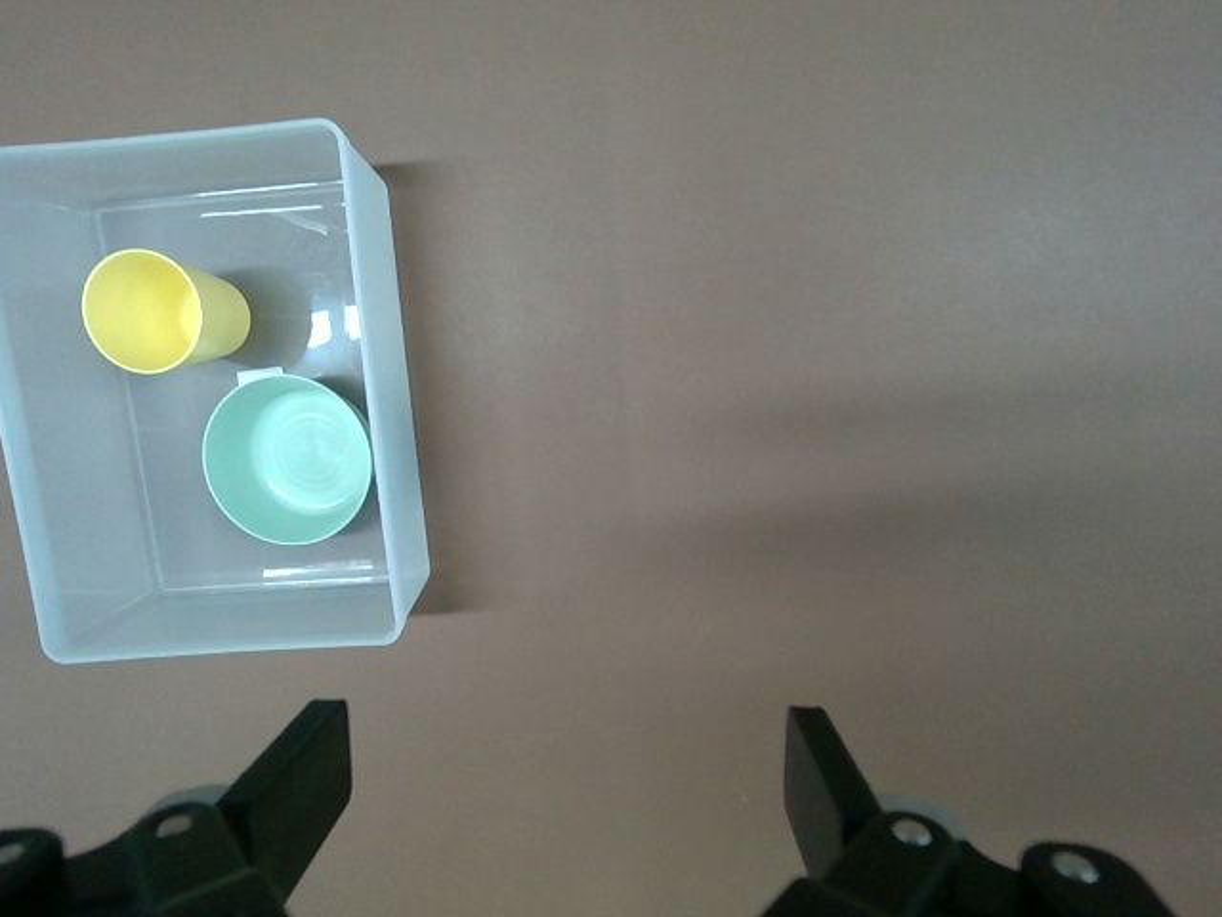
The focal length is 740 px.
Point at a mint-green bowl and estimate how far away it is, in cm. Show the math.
Position in the image: (285, 459)
Edge pixels: (261, 539), (314, 380)
Span in pixels = sqrt((314 - 261)^2 + (539 - 380)^2) = 168 px
True span ≈ 12.0 cm
Depth = focal length * true span / span in pixels = 740 * 12.0 / 168 = 52.9 cm
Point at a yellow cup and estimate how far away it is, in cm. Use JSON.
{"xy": [161, 314], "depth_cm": 50.9}
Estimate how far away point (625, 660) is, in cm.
57.4
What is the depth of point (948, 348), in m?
0.532
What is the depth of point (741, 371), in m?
0.538
